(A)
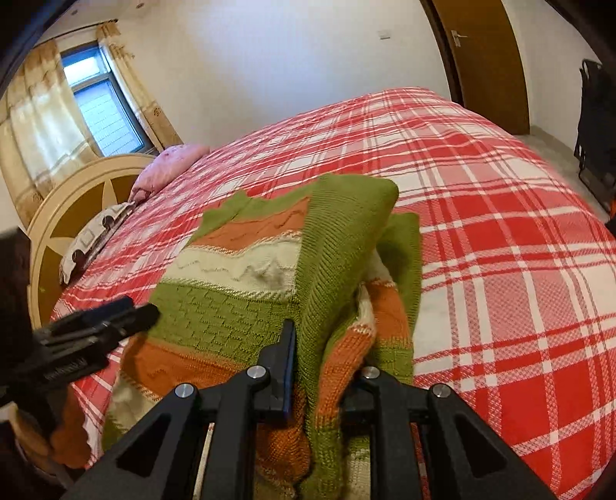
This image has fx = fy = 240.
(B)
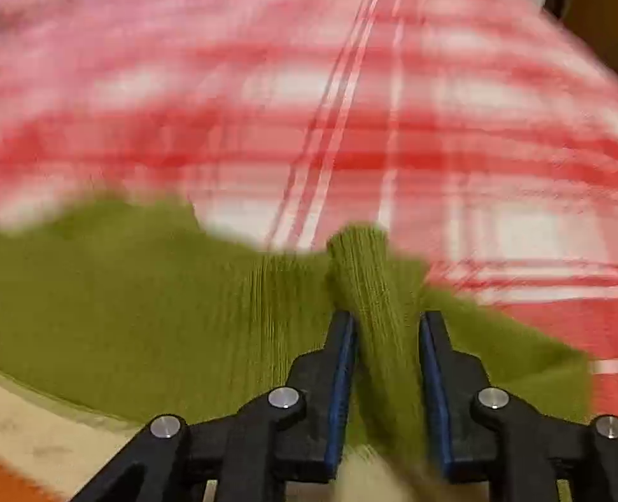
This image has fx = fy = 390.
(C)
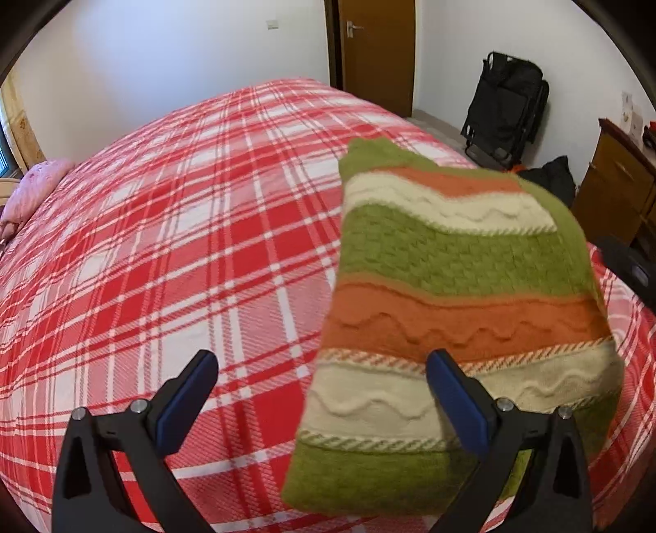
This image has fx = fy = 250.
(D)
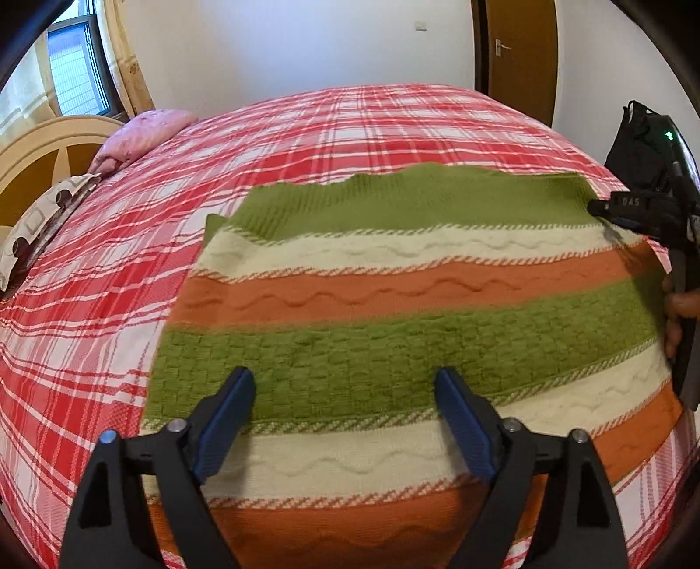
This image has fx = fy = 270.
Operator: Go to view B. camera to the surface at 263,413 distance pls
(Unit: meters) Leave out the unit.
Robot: 0.077
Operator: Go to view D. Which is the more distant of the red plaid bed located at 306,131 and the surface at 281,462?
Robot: red plaid bed located at 306,131
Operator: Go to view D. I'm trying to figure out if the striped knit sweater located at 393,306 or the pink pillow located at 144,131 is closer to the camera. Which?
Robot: striped knit sweater
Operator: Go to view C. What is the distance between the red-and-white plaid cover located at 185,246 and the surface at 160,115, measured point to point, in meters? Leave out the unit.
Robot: 2.073
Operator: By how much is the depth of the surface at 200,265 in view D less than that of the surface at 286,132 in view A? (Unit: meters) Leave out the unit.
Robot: 0.585
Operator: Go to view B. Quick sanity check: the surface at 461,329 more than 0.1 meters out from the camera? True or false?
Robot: true
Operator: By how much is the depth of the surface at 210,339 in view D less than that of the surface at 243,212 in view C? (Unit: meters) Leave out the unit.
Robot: 0.117
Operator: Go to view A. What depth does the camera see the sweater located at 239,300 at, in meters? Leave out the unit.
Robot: 0.143
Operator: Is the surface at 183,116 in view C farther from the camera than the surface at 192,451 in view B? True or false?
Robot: true
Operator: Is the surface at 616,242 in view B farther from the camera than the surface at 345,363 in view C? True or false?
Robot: true
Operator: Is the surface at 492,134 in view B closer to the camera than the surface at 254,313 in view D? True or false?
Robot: false
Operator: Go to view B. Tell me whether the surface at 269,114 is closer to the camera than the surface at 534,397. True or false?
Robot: false
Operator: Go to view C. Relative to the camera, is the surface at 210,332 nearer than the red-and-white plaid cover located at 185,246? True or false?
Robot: true
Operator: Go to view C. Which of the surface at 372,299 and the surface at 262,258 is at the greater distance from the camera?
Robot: surface at 262,258
